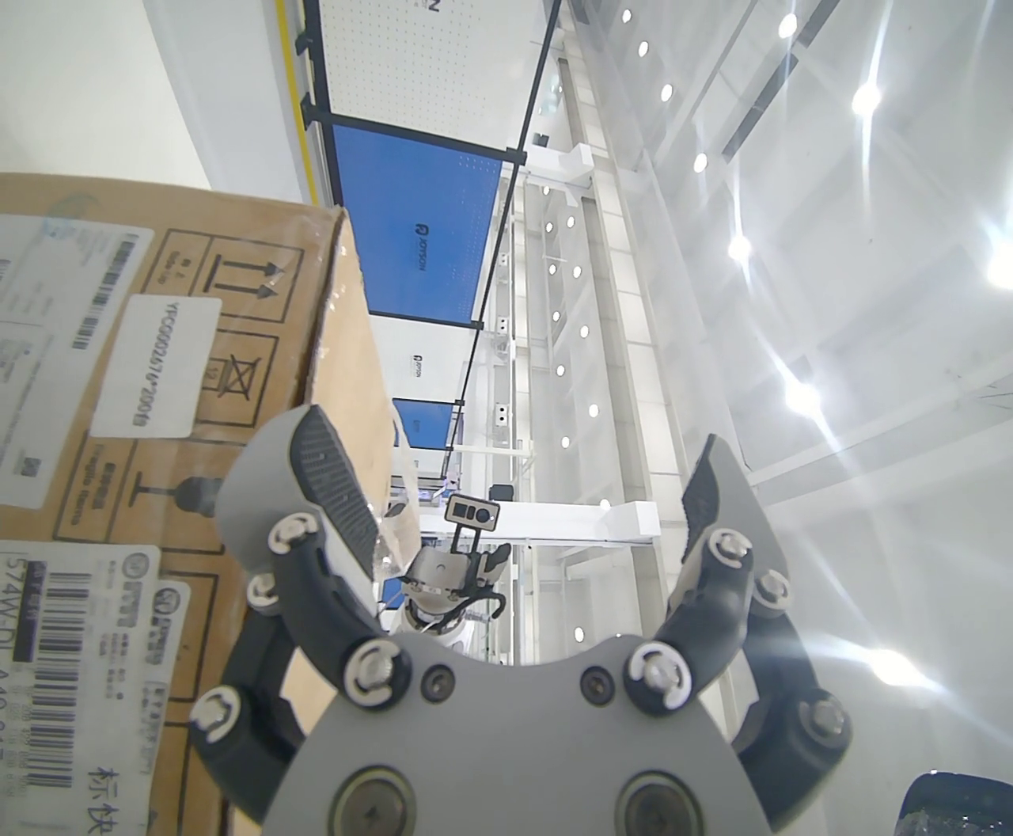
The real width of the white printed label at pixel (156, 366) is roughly 3.0 cm.
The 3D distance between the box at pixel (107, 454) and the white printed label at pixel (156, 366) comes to 2.9 cm.
